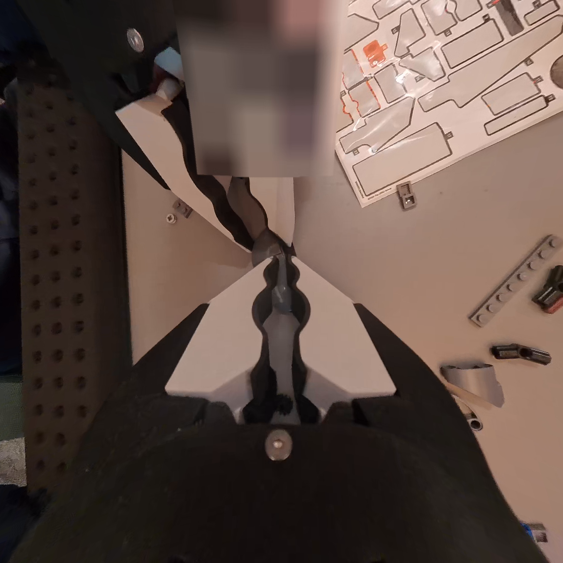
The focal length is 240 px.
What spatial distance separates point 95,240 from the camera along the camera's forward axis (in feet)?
0.625

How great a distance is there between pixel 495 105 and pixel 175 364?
22.1cm

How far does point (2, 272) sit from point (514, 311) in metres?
0.416

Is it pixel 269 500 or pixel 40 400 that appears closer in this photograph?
pixel 269 500

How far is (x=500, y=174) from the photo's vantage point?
0.144m

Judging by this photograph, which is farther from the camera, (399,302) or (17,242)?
(17,242)

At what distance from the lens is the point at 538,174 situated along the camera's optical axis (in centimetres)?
13.9

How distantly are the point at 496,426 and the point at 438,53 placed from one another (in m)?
0.233

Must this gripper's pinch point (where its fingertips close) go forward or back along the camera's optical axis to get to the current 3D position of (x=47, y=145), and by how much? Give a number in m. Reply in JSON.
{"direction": "forward", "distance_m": 0.052}

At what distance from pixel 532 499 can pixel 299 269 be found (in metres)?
0.183

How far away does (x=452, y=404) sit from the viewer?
0.200 ft

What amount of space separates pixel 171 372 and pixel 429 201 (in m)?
0.171

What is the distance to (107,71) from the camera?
95mm

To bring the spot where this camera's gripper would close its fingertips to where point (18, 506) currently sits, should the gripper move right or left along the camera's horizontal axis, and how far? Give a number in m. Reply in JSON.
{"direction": "left", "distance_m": 0.208}

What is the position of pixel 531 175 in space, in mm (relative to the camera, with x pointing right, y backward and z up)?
(148, -140, 63)

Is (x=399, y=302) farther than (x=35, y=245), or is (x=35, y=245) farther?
(x=35, y=245)

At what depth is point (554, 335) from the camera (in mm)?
133

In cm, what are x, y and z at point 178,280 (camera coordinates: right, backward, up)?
(-8.4, -19.2, 0.1)

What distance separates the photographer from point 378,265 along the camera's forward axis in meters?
0.158

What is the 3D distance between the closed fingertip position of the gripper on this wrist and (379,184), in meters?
0.084

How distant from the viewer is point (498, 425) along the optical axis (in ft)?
0.450

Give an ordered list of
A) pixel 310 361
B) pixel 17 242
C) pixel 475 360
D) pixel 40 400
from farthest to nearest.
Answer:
pixel 17 242, pixel 40 400, pixel 475 360, pixel 310 361

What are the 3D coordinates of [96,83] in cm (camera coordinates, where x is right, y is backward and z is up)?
(-8.0, -10.1, 8.5)

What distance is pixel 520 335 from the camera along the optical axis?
137 mm

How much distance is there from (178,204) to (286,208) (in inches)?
4.12

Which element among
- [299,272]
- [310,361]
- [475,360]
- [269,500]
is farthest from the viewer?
[475,360]

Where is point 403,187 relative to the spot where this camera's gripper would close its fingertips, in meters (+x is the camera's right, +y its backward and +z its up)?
(0.079, -0.003, 0.047)
